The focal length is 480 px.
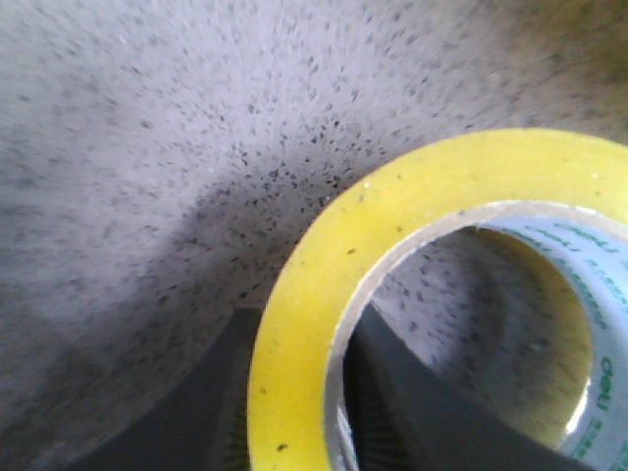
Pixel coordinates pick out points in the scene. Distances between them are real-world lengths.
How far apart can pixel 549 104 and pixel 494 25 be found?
34 millimetres

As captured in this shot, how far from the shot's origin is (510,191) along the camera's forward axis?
0.297ft

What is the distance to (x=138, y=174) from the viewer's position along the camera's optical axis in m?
0.18

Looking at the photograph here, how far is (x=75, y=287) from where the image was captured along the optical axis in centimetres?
17.4

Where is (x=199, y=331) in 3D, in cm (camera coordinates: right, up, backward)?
(-4.0, -4.1, -17.0)

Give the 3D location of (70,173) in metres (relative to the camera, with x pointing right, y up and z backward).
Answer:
(-0.089, 0.015, -0.177)

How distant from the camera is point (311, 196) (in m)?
0.17

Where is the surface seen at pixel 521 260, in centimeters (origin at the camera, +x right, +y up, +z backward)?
(6.5, -1.5, -15.1)

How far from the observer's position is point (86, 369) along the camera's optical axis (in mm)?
170

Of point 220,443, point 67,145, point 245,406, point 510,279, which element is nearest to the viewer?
point 220,443

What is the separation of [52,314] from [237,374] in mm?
121

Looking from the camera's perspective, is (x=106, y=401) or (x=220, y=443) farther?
(x=106, y=401)

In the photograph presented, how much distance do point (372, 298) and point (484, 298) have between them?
3.8 cm

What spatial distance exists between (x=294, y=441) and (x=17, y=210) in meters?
0.14

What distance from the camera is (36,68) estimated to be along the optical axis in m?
0.18

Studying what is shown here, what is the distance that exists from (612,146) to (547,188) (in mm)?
15

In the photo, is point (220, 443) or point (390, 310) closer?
point (220, 443)

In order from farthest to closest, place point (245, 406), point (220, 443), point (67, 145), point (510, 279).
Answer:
point (67, 145) > point (510, 279) > point (245, 406) > point (220, 443)

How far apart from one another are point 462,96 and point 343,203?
0.10 metres

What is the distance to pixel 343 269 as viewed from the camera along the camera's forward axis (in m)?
0.09

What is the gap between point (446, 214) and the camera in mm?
90

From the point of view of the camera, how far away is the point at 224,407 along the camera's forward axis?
70mm
